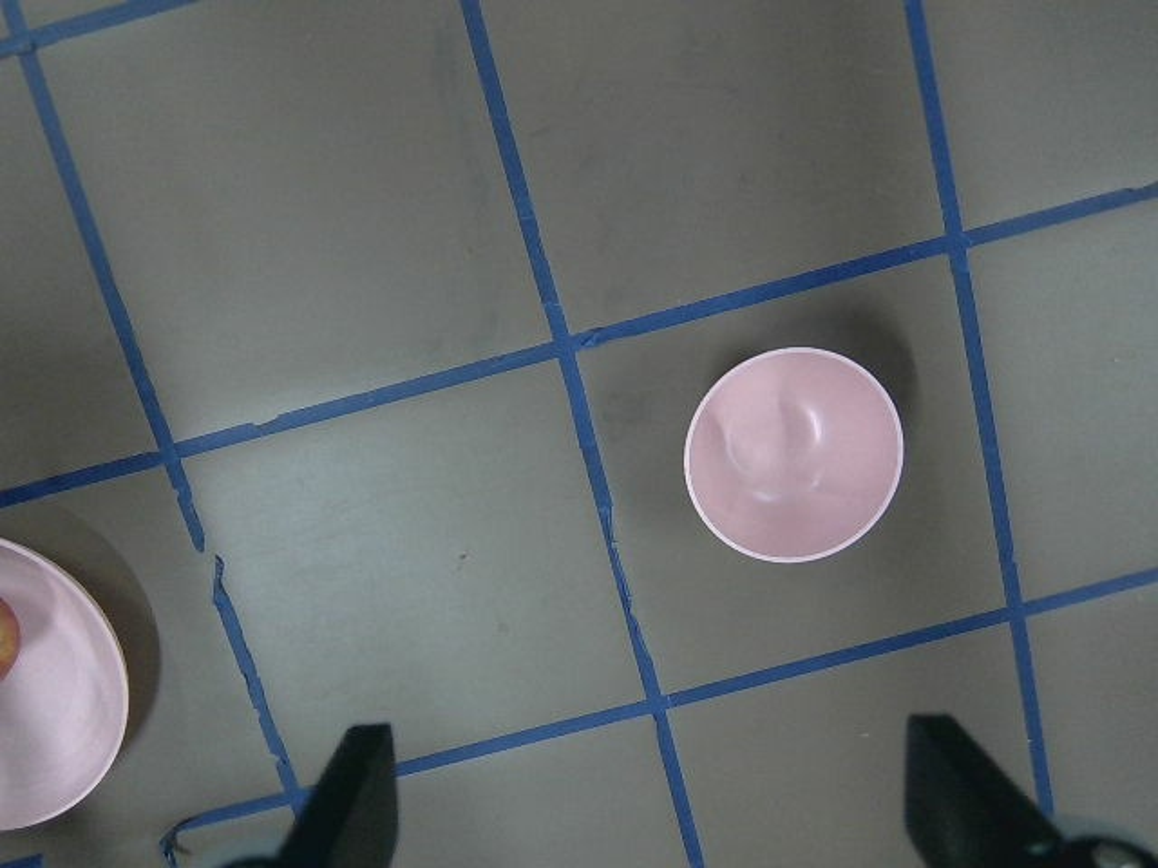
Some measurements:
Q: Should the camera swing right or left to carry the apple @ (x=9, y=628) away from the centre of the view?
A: right
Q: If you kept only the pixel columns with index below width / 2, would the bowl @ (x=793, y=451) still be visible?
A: no
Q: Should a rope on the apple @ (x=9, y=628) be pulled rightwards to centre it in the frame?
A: yes
